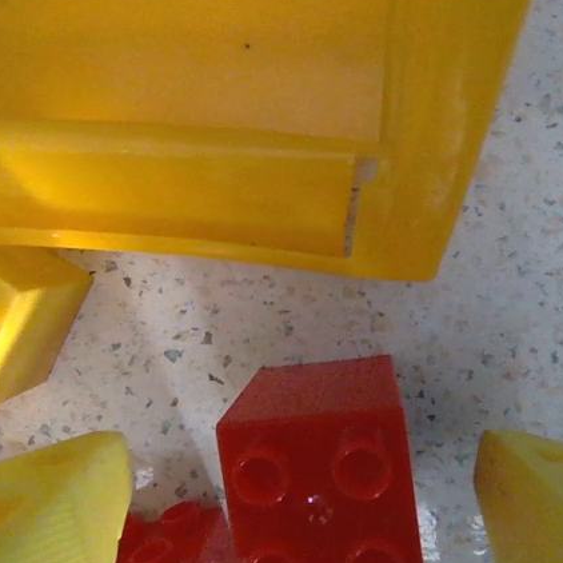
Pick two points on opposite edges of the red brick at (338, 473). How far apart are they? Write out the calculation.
True span ≈ 3.1 cm
Endpoints: (224, 486), (410, 465)
Span in pixels = √((410 − 224)² + (486 − 465)²) = 187 px
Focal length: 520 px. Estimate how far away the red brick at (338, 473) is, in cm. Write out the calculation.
Distance from the camera = focal length × true span / span in pixels = 520 × 3.1 / 187 = 8.6 cm
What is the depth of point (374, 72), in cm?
11.4
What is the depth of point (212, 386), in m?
0.13
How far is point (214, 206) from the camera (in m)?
0.09
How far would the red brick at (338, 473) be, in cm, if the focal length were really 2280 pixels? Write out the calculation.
Distance from the camera = focal length × true span / span in pixels = 2280 × 3.1 / 187 = 37.8 cm
